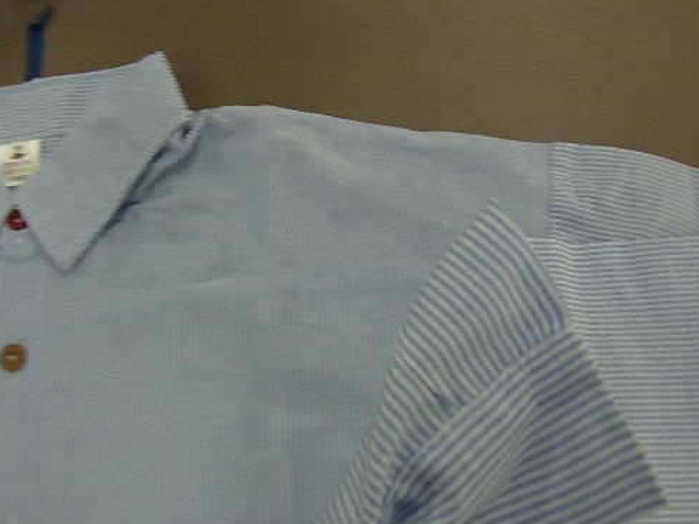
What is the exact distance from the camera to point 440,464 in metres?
0.154

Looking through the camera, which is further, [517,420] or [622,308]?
[622,308]

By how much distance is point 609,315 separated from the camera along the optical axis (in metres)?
0.291

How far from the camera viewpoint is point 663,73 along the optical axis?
0.322 metres

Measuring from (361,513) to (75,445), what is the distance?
0.629 ft

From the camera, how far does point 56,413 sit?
0.301 metres

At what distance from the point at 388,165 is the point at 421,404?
18.1 centimetres

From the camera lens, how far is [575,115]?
0.320m

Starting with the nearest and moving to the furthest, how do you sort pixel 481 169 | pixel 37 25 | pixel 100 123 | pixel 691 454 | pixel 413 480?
1. pixel 413 480
2. pixel 691 454
3. pixel 481 169
4. pixel 100 123
5. pixel 37 25

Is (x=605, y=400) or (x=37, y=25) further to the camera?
(x=37, y=25)

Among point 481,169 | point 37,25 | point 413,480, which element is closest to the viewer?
point 413,480

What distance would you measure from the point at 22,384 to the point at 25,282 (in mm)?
51

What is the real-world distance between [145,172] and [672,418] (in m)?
0.266

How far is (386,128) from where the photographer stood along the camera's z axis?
12.92 inches

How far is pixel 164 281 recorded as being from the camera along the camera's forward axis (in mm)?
316

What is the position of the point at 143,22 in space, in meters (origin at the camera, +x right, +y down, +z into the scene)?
(-0.114, -0.134, 0.362)

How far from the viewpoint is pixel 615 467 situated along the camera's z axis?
153 mm

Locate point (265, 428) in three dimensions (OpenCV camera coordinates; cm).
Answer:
(-3.7, 7.3, 29.0)

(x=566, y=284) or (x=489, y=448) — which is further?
(x=566, y=284)

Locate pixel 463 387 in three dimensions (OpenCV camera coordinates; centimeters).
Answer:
(2.7, 3.0, 16.1)

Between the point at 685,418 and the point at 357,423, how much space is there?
0.133m

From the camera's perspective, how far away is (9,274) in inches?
12.78

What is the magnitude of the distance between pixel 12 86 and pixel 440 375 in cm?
31.3
